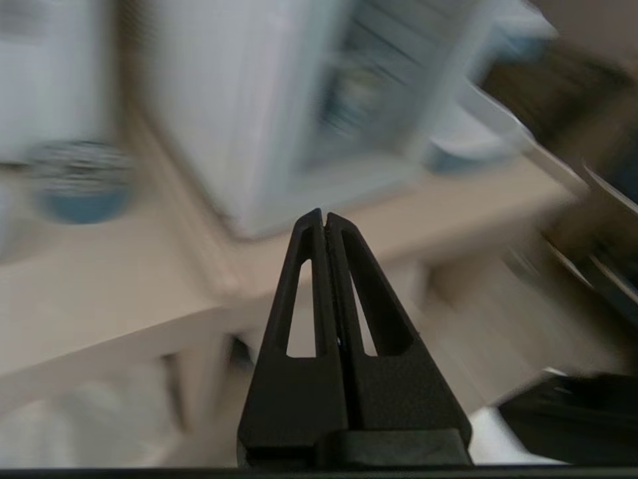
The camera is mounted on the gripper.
Q: Under 30 cm from the camera, the spot at (106, 393)? Yes or no?
A: no
Q: What's the depth of the spot at (78, 144) in this frame? Round it. Reply in plain English.
A: That's 59 cm.
Q: What's the as-the-crow-flies distance from the spot at (433, 315) to the spot at (631, 263)? Round it. Reply in plain English.
A: Approximately 130 cm.
